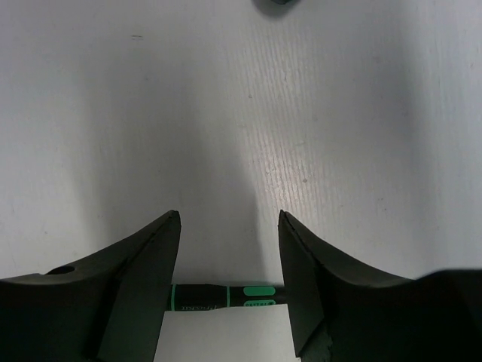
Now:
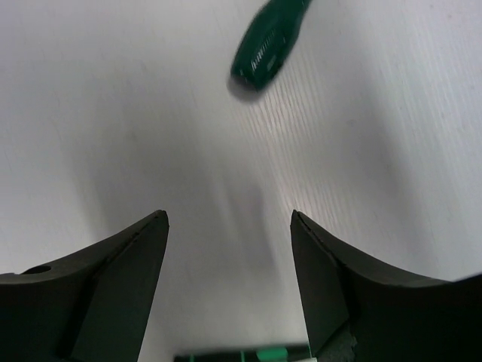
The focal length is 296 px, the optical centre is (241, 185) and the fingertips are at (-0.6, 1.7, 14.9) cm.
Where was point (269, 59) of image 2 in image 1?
out of view
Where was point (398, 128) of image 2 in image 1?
[424, 73]
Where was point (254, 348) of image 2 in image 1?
[241, 282]
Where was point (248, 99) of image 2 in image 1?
[274, 13]
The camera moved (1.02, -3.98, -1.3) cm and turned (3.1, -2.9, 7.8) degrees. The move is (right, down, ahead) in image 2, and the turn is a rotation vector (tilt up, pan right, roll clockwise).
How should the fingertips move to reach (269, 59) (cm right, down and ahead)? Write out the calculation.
In image 1: out of view, so can't triangulate
Estimated depth ≈ 17.7 cm
Right of the camera = (x − centre x) × depth / focal length = (269 − 241) × 17.7 / 296 = 1.7 cm
Down from the camera = (y − centre y) × depth / focal length = (59 − 185) × 17.7 / 296 = -7.5 cm
Offset = (right, down, depth) − fingertips = (1.7, -7.5, 17.7) − (-0.6, 1.7, 14.9) = (2.3, -9.2, 2.8) cm
If I closed now, would that point be between the fingertips? no
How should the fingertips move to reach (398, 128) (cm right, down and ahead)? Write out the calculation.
In image 1: (424, 73)
Lens distortion: small
Without the rotation = (424, 73) rotated by (-3.1, 2.9, -7.8) degrees = (425, 63)
Parallax in y = 63 − 128 = -65 px
Pixels from centre = 63 − 185 = -122 px
Depth = (focal length × move down − pixels from centre × move ahead) / parallax = (296 × (-3.98) − (-122) × (-1.3)) / (-65) = (-1178.08 − 158.6) / (-65) = -1336.68 / (-65) = 20.6 cm
Right of the camera ≈ 11.1 cm
Down from the camera ≈ -4.0 cm
Offset = (right, down, depth) − fingertips = (11.1, -4.0, 20.6) − (-0.6, 1.7, 14.9) = (11.7, -5.7, 5.7) cm
If I closed now, would that point be between the fingertips? no
